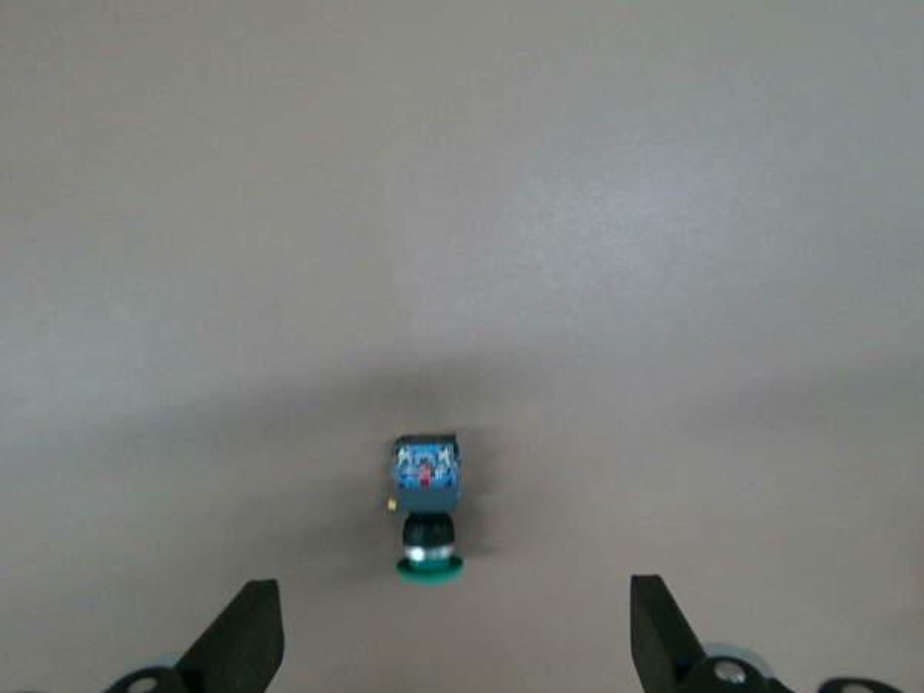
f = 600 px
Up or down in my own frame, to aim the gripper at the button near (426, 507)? Down
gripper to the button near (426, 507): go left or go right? Left
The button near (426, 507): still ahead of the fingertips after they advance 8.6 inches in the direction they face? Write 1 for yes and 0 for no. 0
